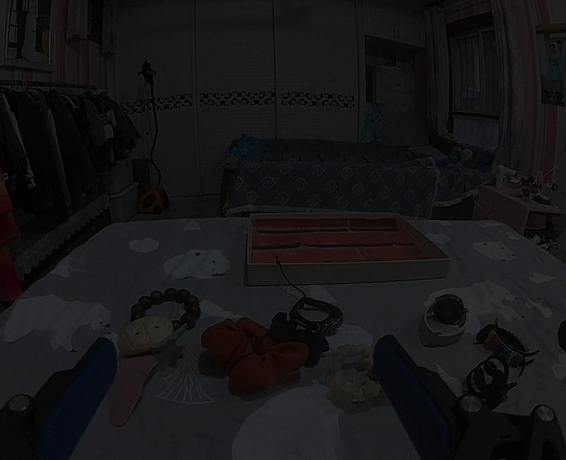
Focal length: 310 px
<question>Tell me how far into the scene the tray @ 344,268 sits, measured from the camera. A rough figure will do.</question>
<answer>~45 cm.</answer>
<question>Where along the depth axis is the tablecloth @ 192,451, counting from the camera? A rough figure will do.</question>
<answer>~19 cm.</answer>
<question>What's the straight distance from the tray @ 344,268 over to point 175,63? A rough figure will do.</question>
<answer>~366 cm.</answer>
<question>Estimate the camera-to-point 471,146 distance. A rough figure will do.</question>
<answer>~293 cm.</answer>
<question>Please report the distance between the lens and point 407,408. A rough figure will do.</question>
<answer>~8 cm.</answer>
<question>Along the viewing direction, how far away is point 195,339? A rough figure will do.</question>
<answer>~33 cm.</answer>
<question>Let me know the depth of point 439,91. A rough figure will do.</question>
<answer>~316 cm.</answer>
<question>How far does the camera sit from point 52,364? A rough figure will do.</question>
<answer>~25 cm.</answer>
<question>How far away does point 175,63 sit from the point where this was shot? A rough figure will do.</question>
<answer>~318 cm.</answer>
